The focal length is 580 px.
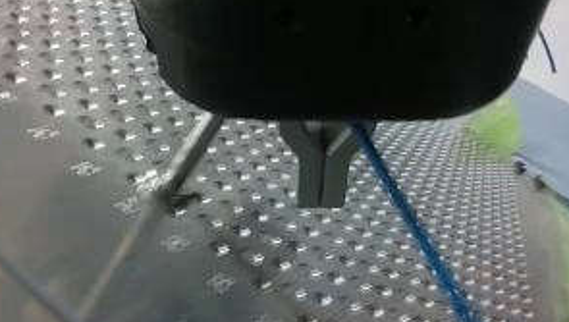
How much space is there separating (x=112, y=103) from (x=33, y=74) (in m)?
0.033

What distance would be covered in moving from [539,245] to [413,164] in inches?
5.05

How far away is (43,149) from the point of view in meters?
0.194

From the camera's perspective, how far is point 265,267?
0.699 feet

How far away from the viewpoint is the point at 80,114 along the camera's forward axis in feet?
0.740

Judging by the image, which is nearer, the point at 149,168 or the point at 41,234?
the point at 41,234

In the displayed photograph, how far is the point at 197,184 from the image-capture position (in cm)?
23.4

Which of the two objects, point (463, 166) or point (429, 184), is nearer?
point (429, 184)

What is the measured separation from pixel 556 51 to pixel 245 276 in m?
1.254

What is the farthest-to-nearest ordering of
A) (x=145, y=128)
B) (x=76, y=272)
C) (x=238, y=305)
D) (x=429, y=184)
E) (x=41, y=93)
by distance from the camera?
(x=429, y=184)
(x=145, y=128)
(x=41, y=93)
(x=238, y=305)
(x=76, y=272)

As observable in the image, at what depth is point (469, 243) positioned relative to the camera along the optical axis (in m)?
0.380

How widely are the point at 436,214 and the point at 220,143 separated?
17.4 cm

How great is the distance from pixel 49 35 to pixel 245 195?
0.116 meters

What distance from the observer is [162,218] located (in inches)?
7.91

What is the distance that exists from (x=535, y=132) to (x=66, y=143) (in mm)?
914

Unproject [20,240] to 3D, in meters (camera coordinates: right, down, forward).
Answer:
(-0.070, 0.021, 0.155)

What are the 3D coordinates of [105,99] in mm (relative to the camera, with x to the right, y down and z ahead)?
(-76, -26, 246)

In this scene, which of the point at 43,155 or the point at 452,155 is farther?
the point at 452,155

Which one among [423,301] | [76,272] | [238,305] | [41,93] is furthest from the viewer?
[423,301]

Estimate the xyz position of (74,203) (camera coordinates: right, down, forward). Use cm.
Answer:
(-6.5, 1.3, 18.0)

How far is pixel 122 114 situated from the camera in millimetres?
246

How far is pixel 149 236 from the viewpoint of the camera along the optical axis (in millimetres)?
189

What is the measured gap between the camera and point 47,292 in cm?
14.6
